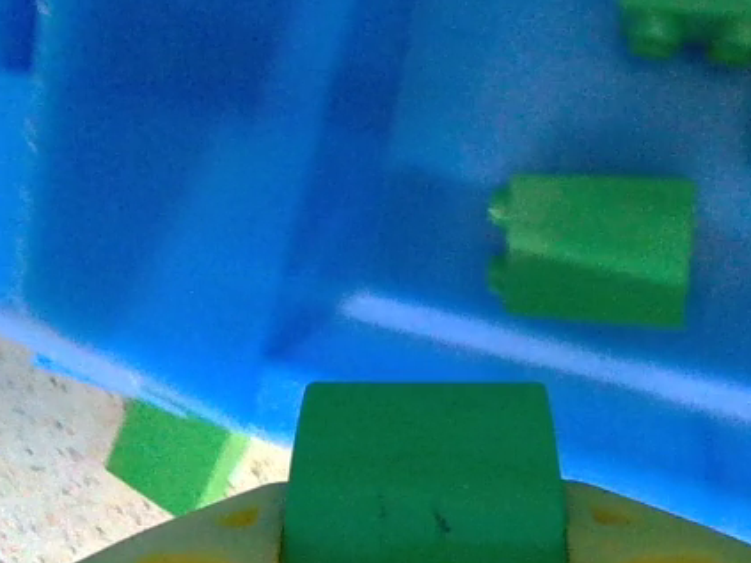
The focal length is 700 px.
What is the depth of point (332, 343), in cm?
15.0
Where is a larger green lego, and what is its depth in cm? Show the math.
Position in the image: (426, 526)
Endpoints: (284, 531), (565, 531)
Apparent span = 565 - 284 = 281 px
Real span ≈ 3.0 cm
Distance from the camera = focal length * real span / apparent span = 700 * 3.0 / 281 = 7.5 cm
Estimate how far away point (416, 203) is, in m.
0.17
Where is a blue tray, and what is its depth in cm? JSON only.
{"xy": [213, 86], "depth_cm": 10.0}
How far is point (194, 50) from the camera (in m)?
0.09
